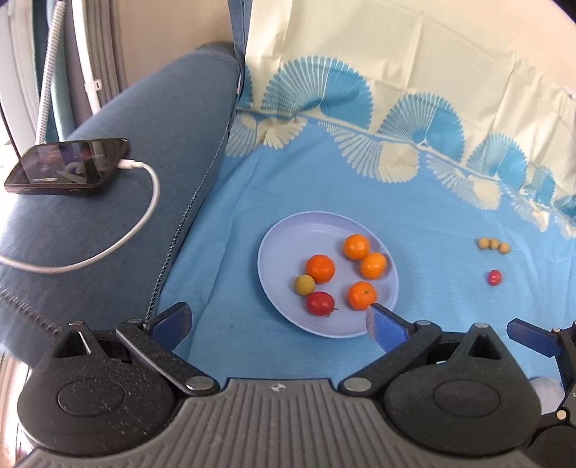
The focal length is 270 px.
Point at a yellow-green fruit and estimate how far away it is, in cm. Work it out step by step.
Position in the image: (304, 284)
Endpoints: (293, 285), (315, 285)
Apparent size = 315 - 293 = 22 px
True size ≈ 2.7 cm
Depth = focal length * true size / apparent size = 270 * 2.7 / 22 = 33.1 cm
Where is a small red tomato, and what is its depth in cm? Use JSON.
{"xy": [494, 277], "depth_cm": 37.5}
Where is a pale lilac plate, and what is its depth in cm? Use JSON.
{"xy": [277, 248], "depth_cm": 36.0}
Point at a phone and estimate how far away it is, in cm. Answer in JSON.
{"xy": [68, 167], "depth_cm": 19.0}
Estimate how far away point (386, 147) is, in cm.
54.8
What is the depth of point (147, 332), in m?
0.090
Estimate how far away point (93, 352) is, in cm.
6.4
